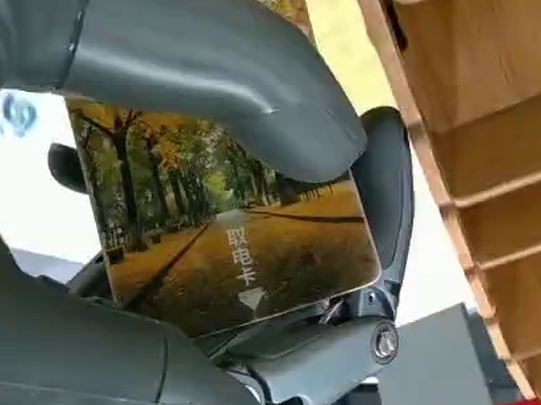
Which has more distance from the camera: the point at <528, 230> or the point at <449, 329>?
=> the point at <449, 329>
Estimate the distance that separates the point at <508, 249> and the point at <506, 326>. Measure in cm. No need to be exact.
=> 5 cm
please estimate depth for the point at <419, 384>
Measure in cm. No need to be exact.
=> 107 cm
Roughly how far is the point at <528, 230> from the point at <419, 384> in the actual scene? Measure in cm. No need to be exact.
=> 101 cm
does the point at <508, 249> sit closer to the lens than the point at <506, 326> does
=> yes
